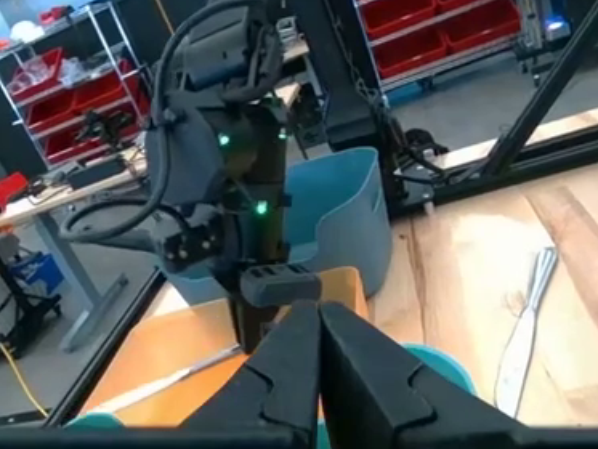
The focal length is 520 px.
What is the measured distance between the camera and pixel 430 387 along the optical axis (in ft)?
0.221

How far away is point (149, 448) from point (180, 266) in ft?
1.214

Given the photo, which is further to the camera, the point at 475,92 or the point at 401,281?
the point at 475,92

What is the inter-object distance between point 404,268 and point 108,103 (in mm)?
4387

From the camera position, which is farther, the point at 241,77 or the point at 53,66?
the point at 53,66

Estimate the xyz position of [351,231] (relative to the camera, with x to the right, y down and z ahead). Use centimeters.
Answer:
(5.1, 0.7, 51.1)

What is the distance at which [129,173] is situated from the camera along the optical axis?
6.949ft

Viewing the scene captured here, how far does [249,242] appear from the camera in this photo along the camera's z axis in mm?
398

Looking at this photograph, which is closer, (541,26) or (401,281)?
(401,281)

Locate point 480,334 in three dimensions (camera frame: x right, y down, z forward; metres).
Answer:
(0.154, 0.094, 0.448)

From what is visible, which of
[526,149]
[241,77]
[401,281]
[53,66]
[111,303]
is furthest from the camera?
[53,66]

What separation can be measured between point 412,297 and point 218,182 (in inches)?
10.21

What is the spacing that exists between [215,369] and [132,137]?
2.646 meters

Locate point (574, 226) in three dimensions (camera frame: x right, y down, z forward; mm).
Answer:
(277, 3, 537)

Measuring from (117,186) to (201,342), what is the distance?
175.6cm

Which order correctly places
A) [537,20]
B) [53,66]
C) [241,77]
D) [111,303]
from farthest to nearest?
[53,66] > [537,20] > [111,303] > [241,77]

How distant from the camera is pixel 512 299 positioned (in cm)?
47.4

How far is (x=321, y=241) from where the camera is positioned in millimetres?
498

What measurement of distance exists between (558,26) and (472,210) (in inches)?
138.35

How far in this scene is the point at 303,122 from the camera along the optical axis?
2.252 metres

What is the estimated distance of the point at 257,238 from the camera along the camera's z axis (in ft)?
1.316

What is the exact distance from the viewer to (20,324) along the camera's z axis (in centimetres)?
274.8

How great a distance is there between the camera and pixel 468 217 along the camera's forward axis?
2.069 ft
